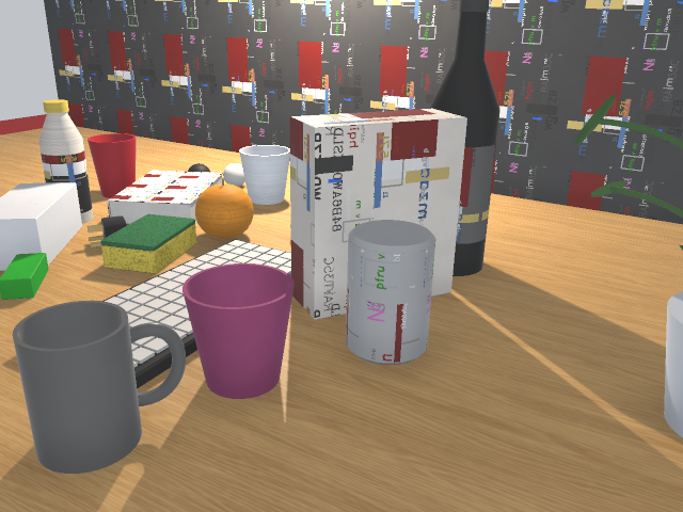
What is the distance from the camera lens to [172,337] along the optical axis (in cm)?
43.8

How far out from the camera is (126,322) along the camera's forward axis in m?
0.408

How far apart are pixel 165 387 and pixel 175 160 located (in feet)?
2.777

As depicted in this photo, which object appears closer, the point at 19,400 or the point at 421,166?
the point at 19,400

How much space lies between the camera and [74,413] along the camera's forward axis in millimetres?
391

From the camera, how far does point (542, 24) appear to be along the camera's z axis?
925 mm

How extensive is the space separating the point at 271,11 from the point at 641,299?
828 millimetres

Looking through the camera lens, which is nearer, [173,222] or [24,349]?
[24,349]

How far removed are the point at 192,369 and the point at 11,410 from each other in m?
0.137

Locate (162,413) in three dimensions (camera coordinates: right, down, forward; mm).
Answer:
(-135, 119, 470)

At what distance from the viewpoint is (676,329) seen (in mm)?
435

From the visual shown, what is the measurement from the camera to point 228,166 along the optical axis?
1.035 metres

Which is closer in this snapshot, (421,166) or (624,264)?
(421,166)

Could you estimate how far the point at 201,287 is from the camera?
505 mm

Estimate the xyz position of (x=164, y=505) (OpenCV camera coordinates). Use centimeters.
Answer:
(-10.9, 15.3, 38.4)

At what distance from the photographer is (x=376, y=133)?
57.1 cm

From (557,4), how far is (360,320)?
2.094 feet
